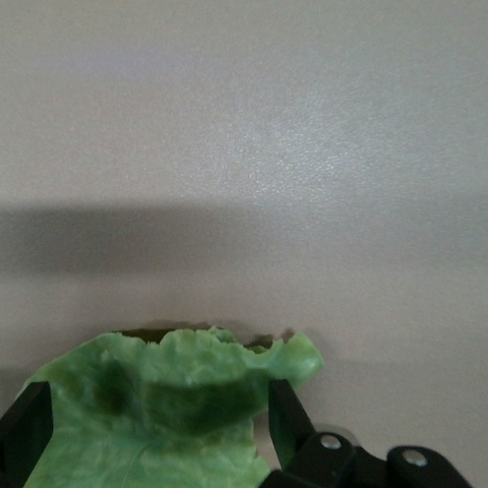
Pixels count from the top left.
Query: Tell me the gap between the fingertips and the leaf at (164,407).
(A) 2.1 centimeters
(B) 10.3 centimeters
(C) 4.7 centimeters
Result: A
